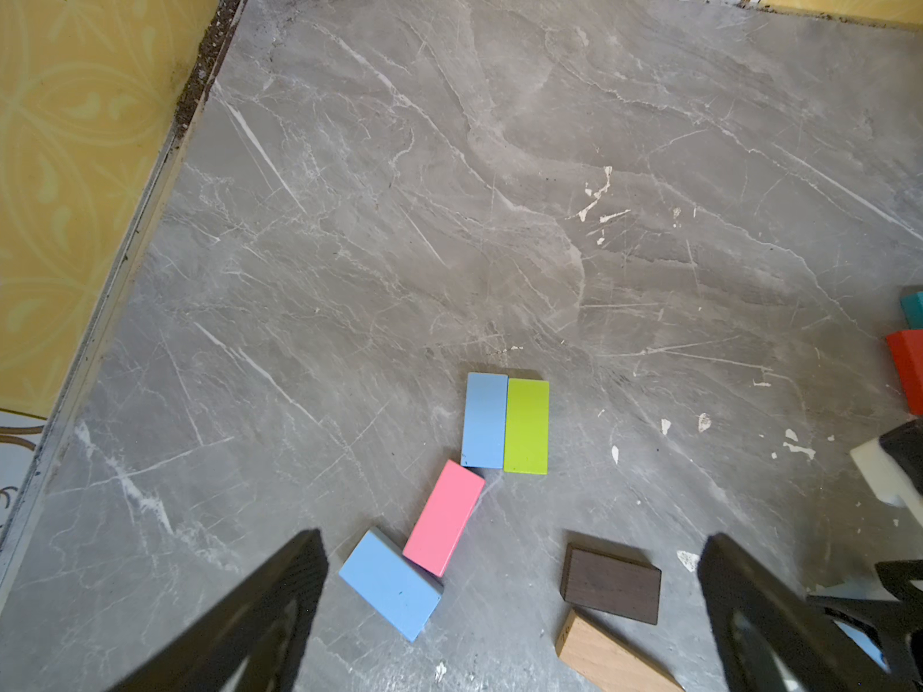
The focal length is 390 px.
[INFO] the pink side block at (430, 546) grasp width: 0.028 m
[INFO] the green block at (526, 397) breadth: 0.029 m
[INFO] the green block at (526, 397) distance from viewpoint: 0.274 m
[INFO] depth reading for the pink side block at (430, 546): 0.245 m
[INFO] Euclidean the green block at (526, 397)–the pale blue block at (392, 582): 0.137 m
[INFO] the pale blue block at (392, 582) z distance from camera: 0.239 m
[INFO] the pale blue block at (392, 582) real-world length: 0.060 m
